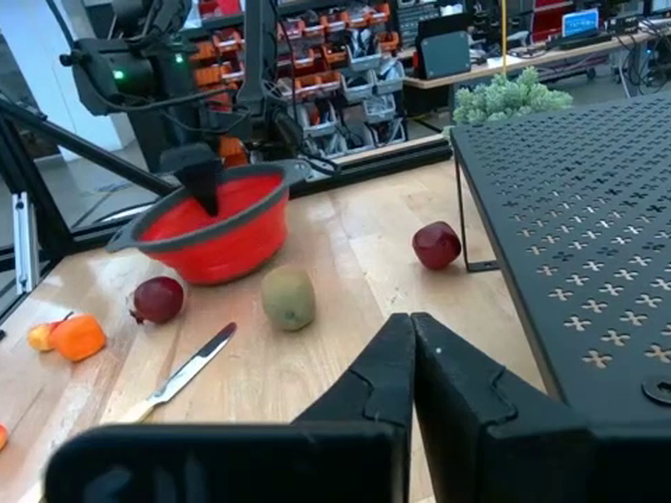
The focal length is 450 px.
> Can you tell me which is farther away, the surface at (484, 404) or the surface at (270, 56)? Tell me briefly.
My answer is the surface at (270, 56).
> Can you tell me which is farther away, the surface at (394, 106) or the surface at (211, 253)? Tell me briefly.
My answer is the surface at (394, 106).
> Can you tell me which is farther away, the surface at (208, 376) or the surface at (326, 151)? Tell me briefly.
My answer is the surface at (326, 151).
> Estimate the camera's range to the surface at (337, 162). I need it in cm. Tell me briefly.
Its depth is about 80.9 centimeters.
